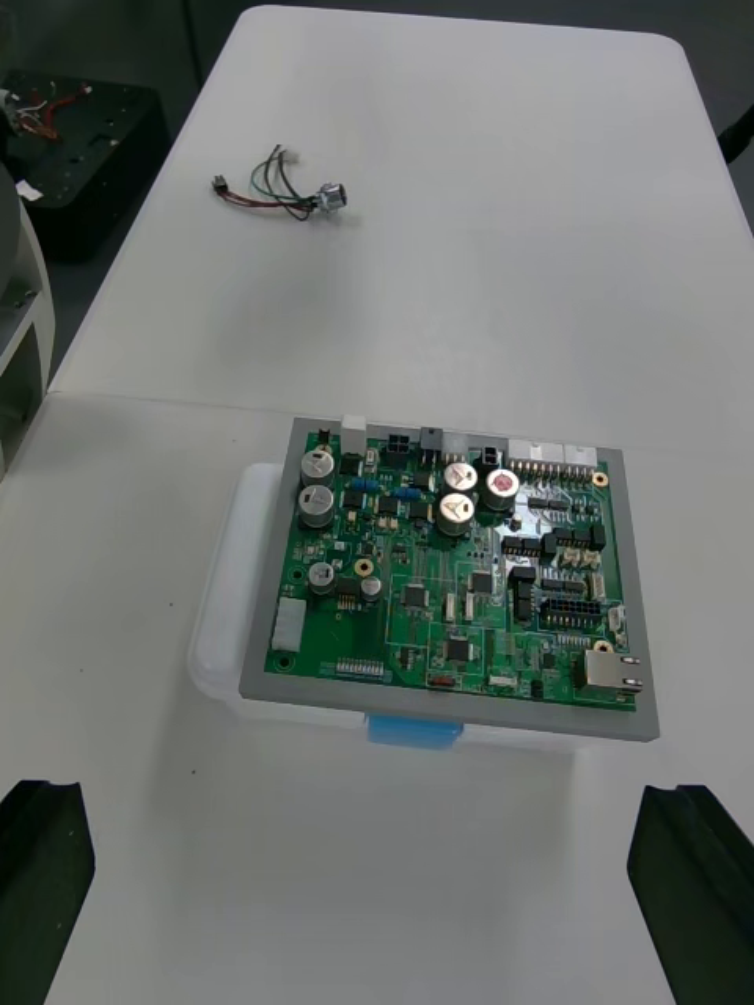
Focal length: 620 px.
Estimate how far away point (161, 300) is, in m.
0.626
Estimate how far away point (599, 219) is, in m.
0.729
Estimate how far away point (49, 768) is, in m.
0.389
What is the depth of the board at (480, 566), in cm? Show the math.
Real size ≈ 17.2 cm
Edges: (287, 547), (621, 581)
Size in pixels = √((621 − 287)² + (581 − 547)²) = 336 px
Depth = focal length × real size / size in pixels = 620 × 17.2 / 336 = 31.7 cm
